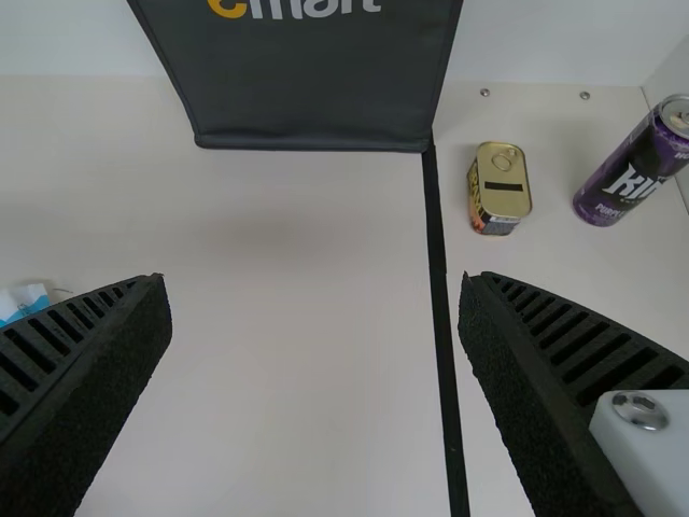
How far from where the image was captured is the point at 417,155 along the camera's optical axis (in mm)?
544

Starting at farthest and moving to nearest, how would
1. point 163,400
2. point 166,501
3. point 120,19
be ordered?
point 120,19 → point 163,400 → point 166,501

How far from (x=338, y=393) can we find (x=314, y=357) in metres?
0.04

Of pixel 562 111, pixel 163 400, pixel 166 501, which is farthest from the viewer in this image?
pixel 562 111

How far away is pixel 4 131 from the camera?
21.68 inches

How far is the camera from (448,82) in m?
0.60

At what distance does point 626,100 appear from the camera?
0.59m

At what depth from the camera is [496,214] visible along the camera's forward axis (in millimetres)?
452

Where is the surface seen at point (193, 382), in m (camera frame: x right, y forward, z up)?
(-0.152, 0.420, -0.125)

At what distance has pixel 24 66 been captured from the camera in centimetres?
58.4

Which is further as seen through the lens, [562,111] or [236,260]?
[562,111]

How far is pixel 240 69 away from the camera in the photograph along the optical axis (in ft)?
1.43

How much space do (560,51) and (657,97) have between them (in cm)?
15.6

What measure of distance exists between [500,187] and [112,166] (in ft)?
1.55

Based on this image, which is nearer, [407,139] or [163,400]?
[163,400]

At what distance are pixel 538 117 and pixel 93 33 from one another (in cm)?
60.2

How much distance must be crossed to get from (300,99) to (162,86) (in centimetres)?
24.5

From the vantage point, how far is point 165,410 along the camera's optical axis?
0.41 meters

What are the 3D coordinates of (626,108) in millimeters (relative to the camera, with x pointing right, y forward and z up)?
(395, 589, 211)

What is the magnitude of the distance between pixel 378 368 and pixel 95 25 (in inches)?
21.56

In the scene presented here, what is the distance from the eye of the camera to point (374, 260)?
480mm

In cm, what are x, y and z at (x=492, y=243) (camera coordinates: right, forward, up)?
(17.1, 49.2, 1.6)

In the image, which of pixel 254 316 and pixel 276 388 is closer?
pixel 276 388
